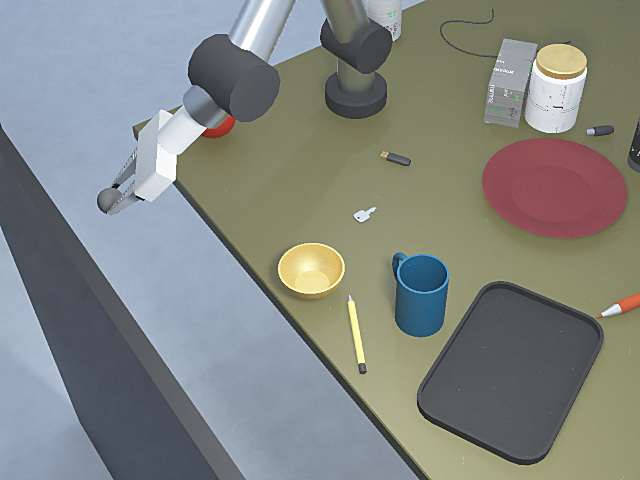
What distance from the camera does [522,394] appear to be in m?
1.246

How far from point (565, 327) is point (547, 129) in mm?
407

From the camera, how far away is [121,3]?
10.422 ft

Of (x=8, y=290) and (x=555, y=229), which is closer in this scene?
(x=555, y=229)

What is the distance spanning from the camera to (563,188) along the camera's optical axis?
4.923ft

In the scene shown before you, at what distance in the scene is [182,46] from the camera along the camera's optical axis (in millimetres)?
3006

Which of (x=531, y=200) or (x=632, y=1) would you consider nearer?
(x=531, y=200)

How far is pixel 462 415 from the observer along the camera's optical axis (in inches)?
48.32

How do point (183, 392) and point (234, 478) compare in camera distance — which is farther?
point (183, 392)

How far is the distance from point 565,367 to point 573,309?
0.307 ft

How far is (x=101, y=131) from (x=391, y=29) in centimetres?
125.4

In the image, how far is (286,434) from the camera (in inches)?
80.72

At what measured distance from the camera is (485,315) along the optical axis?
133.6 centimetres

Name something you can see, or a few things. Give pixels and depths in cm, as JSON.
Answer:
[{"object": "pen", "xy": [356, 336], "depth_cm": 130.8}, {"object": "mug", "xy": [416, 305], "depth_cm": 126.6}]

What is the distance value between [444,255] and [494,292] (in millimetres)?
100

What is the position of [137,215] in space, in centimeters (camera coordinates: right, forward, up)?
(-48.4, 250.7, 6.5)

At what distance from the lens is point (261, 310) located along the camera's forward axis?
2.282 meters

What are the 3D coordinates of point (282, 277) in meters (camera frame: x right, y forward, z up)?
(-0.054, 1.359, -0.054)
